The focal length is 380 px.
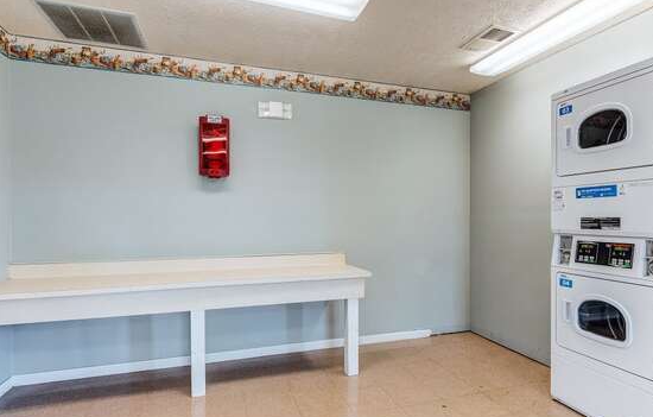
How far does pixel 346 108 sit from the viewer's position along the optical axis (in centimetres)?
389

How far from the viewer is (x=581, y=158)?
8.04 feet

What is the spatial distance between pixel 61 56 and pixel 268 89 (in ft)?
5.43

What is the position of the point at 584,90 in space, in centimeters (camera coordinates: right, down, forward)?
(171, -78, 243)

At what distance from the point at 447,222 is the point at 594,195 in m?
1.91

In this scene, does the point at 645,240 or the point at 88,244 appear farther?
the point at 88,244

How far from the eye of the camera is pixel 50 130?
3.18 meters

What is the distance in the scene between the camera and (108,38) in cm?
306

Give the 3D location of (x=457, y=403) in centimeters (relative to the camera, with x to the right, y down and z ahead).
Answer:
(95, 140, 271)

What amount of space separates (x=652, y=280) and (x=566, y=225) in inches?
24.8

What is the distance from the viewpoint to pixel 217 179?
11.6ft

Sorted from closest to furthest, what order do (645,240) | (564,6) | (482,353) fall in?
(645,240)
(564,6)
(482,353)

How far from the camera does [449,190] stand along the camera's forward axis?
4238 mm

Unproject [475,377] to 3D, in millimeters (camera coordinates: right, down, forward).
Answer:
(1239, 1396, 3118)

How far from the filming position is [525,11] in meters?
2.54

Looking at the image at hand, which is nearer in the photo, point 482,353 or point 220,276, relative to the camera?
point 220,276

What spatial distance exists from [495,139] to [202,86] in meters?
2.94

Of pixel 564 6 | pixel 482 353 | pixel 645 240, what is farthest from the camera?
pixel 482 353

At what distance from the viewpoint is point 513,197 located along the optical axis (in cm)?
366

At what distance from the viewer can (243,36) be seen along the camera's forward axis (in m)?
2.97

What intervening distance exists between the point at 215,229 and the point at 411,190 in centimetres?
205

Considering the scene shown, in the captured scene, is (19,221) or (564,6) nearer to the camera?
(564,6)

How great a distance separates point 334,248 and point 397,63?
1862mm
